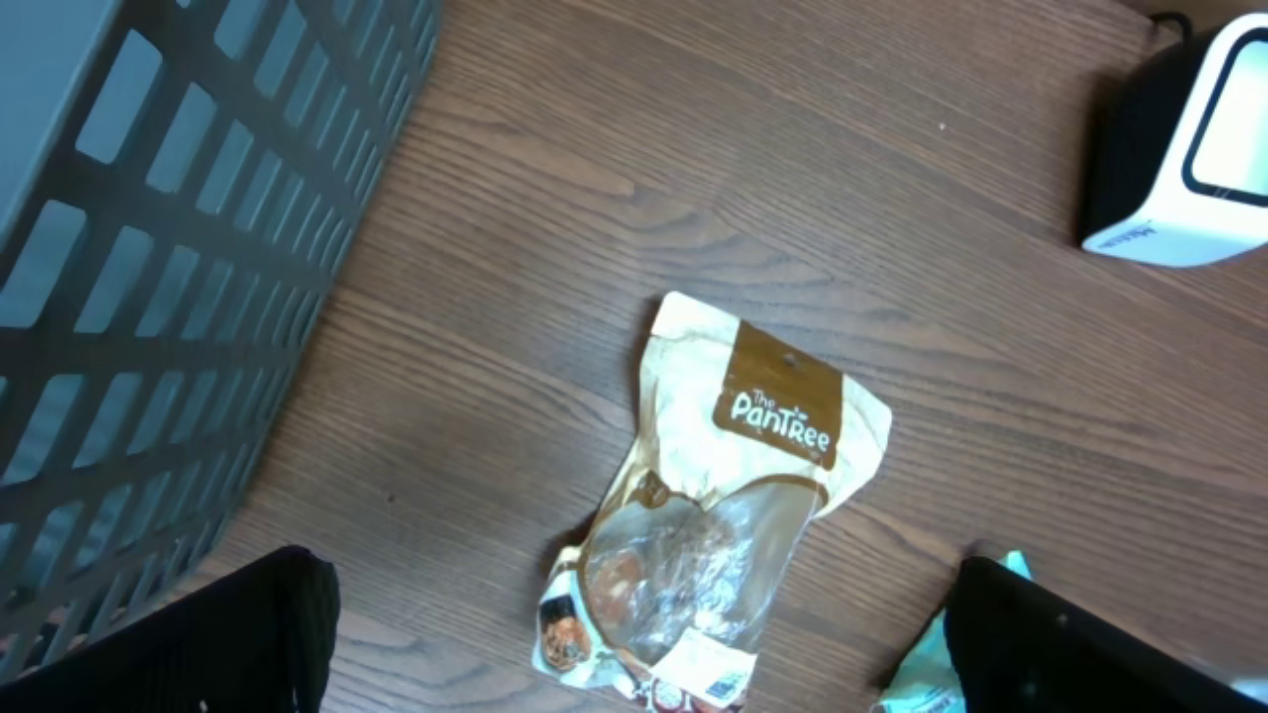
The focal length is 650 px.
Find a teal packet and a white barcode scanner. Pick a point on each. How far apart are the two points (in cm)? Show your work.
Teal packet: at (922, 680), depth ≈ 37.2 cm
White barcode scanner: at (1177, 189), depth ≈ 35.2 cm
Gap in the image plane ≈ 31.1 cm
Depth gap = 37.2 - 35.2 = 2.0 cm
Straight-line distance = sqrt(gap in the image plane^2 + depth gap^2) = sqrt(31.1^2 + 2.0^2) = 31.2 cm
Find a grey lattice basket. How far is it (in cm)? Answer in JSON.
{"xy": [205, 111], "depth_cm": 16.3}
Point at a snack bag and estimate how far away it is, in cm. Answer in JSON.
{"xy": [763, 432], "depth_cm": 33.1}
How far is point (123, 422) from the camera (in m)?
0.185
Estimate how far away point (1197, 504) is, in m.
0.418
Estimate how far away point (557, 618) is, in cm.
33.0
